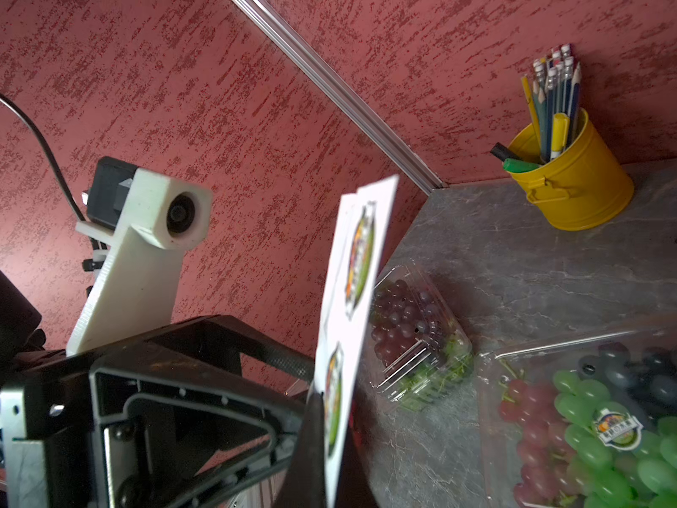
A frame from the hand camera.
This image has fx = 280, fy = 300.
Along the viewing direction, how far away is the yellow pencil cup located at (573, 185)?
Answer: 350 mm
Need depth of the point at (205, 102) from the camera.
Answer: 561 mm
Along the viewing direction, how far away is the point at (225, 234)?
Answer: 608 mm
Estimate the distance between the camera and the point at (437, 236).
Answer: 623 mm
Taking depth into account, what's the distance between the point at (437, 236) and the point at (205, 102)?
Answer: 547 mm
